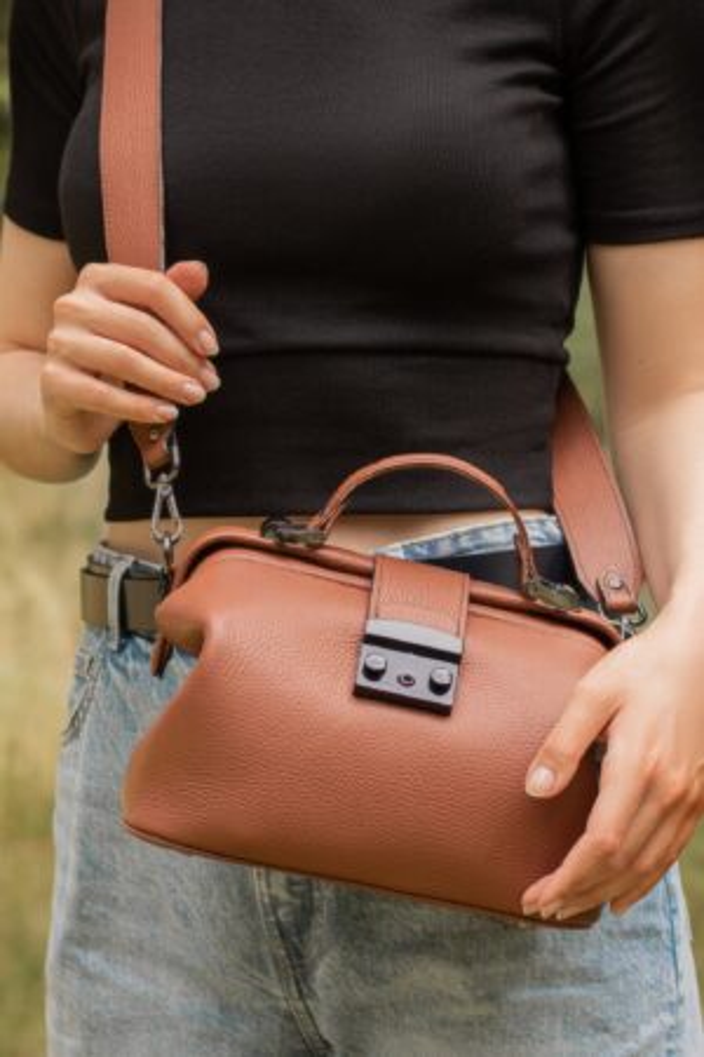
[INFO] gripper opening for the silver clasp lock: 0.05 metres
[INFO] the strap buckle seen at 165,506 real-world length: 0.08 metres
